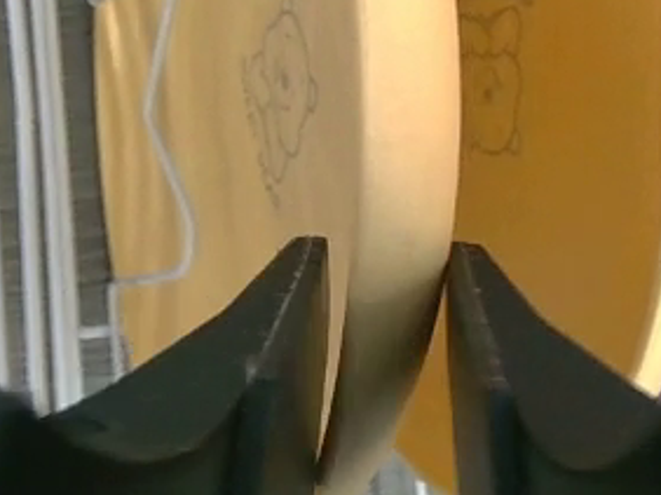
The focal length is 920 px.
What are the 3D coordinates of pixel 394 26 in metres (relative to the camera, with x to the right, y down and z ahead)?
(0.008, -0.028, 0.115)

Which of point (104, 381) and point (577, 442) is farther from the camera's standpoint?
point (104, 381)

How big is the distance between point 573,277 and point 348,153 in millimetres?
59

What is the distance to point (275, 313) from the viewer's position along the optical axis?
109mm

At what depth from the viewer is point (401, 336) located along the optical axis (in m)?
0.13

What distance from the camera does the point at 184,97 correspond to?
23.5 cm

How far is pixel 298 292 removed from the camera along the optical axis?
11.8cm

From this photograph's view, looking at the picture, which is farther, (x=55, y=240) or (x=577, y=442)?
(x=55, y=240)

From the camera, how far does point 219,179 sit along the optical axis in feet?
0.71

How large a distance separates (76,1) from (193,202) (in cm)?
10.3

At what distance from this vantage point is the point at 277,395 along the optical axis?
9.3 cm

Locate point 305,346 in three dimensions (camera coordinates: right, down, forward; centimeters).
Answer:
(-0.3, 1.2, 11.6)

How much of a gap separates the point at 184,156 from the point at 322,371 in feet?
0.38

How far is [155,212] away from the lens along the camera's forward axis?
25.5 centimetres

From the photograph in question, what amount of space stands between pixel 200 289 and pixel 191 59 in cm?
5.7

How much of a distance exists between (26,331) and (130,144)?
6.8 cm

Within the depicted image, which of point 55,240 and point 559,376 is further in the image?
point 55,240

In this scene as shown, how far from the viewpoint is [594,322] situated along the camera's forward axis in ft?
0.51

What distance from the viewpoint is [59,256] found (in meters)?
0.29

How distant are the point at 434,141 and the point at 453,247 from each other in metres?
0.03

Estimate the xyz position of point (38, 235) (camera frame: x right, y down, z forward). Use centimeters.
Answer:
(-8.9, -0.4, 29.1)
